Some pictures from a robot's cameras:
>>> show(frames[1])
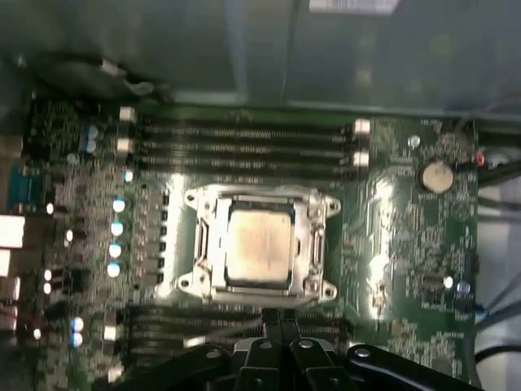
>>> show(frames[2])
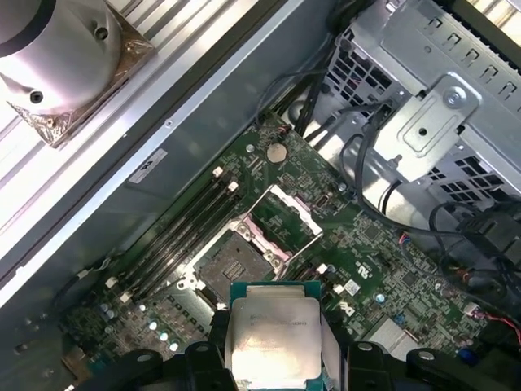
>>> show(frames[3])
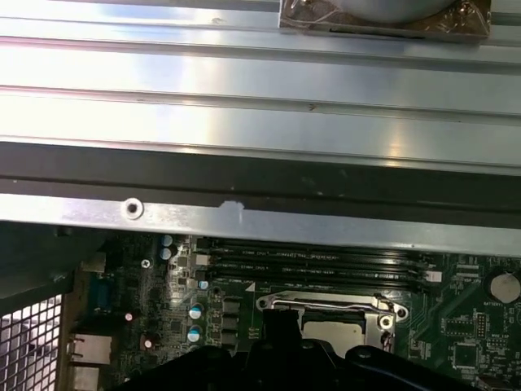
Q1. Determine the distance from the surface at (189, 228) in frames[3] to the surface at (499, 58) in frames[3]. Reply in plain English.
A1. Approximately 291 mm.

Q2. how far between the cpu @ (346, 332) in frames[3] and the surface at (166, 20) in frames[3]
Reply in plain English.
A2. Just about 266 mm.

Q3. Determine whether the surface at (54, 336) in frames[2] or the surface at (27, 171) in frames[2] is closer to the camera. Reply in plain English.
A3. Looks like the surface at (54, 336) in frames[2].

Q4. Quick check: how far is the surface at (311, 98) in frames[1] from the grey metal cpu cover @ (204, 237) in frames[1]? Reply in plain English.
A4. ~111 mm

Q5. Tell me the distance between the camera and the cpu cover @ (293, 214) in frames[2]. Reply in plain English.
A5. It's roughly 324 mm from the lens.

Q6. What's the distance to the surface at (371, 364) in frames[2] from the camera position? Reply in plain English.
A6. 100 mm.

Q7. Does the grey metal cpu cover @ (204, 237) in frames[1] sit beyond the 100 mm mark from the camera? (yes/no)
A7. yes

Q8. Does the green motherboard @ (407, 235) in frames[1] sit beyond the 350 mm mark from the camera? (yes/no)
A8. no

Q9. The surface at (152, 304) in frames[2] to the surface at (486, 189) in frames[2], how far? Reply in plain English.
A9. The distance is about 324 mm.

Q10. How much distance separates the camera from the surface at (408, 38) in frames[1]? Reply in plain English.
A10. It's roughly 130 mm from the lens.

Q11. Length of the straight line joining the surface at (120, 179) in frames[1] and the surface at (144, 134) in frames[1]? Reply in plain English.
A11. Around 34 mm.

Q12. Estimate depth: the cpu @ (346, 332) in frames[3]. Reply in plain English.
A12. It's roughly 210 mm from the lens.

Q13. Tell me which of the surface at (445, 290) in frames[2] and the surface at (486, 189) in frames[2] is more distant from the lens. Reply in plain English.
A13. Farther: the surface at (445, 290) in frames[2]

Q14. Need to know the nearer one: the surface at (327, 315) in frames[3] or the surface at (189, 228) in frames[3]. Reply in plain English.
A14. the surface at (189, 228) in frames[3]

